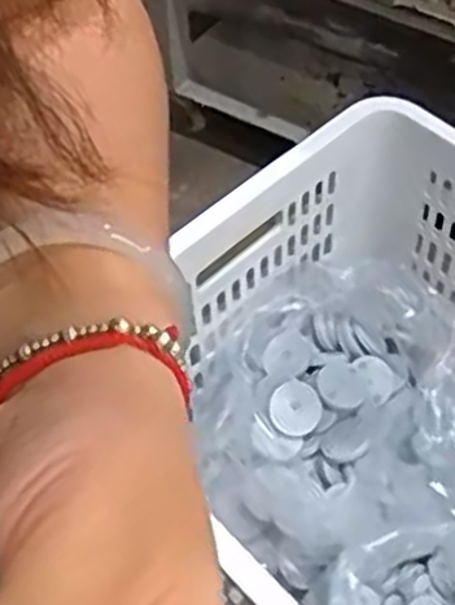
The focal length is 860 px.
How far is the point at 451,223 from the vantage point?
73.9 cm

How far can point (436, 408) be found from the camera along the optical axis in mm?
740

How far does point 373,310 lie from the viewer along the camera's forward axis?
0.78m

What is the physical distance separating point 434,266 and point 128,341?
60.8cm

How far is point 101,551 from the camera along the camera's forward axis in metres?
0.16

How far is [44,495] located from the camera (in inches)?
6.42

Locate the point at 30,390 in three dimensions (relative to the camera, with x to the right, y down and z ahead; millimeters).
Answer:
(-45, 20, 210)

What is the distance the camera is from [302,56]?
56.22 inches

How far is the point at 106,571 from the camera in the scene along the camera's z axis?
0.16 meters

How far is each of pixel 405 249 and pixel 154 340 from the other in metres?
0.61

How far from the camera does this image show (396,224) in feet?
2.59

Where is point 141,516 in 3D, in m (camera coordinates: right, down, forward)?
(-0.015, 0.038, 0.165)

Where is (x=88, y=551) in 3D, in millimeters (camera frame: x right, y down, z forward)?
(-23, 41, 156)

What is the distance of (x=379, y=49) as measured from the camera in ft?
4.63
